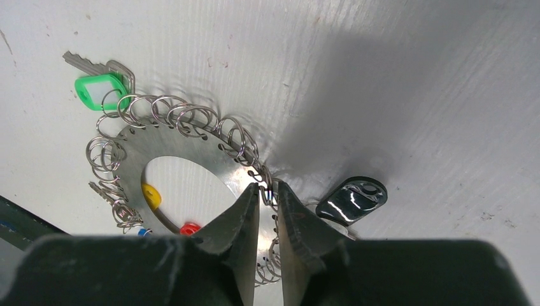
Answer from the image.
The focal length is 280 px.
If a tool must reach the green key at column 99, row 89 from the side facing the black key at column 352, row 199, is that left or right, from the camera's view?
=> right
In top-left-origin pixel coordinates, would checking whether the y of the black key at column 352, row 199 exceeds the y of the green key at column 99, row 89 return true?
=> yes
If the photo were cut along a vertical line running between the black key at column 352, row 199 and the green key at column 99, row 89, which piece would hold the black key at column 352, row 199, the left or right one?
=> right
